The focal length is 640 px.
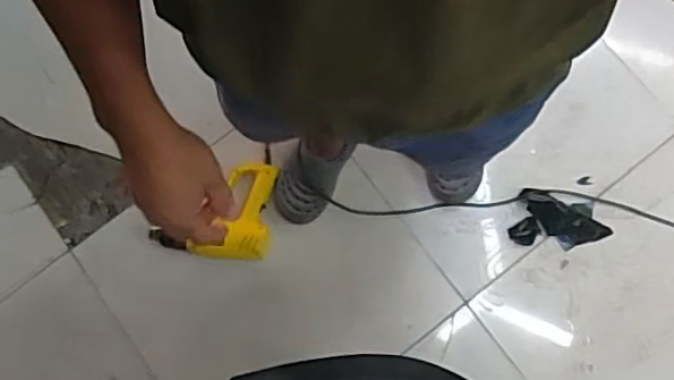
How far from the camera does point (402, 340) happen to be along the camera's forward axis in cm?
135.2

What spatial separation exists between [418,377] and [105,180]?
99.6 centimetres

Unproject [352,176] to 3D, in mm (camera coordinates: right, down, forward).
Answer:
(35, -30, 1383)

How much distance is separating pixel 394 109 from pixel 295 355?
3.183ft

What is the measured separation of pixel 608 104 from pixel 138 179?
3.717 feet

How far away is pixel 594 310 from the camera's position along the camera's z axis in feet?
4.405

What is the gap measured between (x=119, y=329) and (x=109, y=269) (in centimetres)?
12.7

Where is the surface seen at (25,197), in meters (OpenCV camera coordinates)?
(-0.685, 0.016, 1.449)

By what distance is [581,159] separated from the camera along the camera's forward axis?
4.478 ft

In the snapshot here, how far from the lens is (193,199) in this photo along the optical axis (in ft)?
1.786

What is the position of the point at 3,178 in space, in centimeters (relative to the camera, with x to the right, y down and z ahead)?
(-73.4, -2.6, 145.0)

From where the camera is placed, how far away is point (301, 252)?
4.719 feet

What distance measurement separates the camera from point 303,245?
1.442m

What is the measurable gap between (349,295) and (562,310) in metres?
0.448

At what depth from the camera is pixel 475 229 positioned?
55.28 inches

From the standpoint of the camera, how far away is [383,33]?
373 millimetres

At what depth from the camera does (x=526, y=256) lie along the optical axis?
4.523 feet

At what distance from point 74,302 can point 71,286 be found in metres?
0.035
